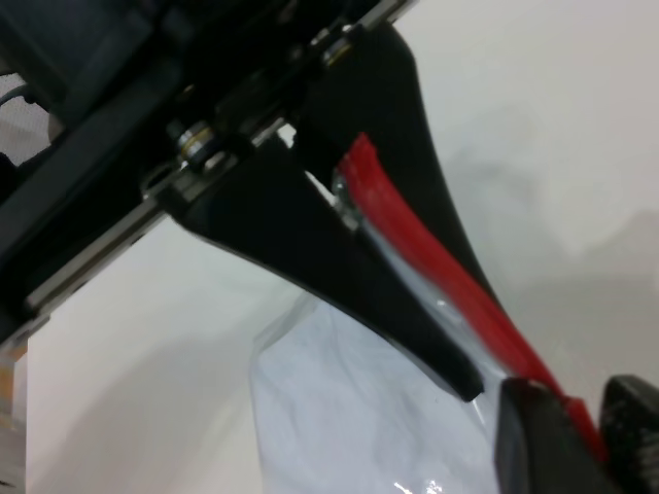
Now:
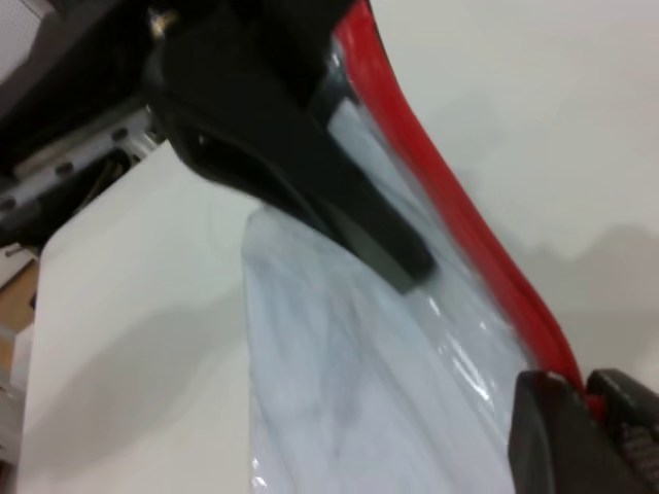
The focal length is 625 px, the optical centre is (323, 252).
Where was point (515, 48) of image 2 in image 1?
[573, 17]
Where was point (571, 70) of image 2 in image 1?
[649, 36]
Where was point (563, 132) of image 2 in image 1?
[654, 108]
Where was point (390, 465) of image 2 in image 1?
out of view
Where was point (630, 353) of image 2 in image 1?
out of view
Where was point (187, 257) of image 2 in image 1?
[212, 283]
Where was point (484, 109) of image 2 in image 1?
[547, 89]
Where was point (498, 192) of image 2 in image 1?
[583, 185]
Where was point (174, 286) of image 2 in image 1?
[201, 317]
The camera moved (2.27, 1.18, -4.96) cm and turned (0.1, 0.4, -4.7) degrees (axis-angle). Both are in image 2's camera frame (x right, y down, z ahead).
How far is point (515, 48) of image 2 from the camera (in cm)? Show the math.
Match in image 1: (573, 17)
Lens distortion: small
Corrected for the turn = (573, 17) rotated by (-0.1, -0.4, 4.7) degrees = (586, 40)
Shift in x = 586 - 515 = 71 px
Pixels from centre = 586 - 323 = 263 px
Depth = (focal length × move right - pixels from centre × move ahead) / shift = (625 × 2.27 - 263 × (-4.96)) / 71 = (1418.75 - (-1304.48)) / 71 = 2723.23 / 71 = 38.4 cm
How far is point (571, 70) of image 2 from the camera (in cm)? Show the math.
Match in image 1: (649, 36)
Lens distortion: small
Corrected for the turn = (649, 36) rotated by (-0.1, -0.4, 4.7) degrees = (660, 65)
Shift in x = 660 - 571 = 89 px
Pixels from centre = 660 - 323 = 337 px
Depth = (focal length × move right - pixels from centre × move ahead) / shift = (625 × 2.27 - 337 × (-4.96)) / 89 = (1418.75 - (-1671.52)) / 89 = 3090.27 / 89 = 34.7 cm
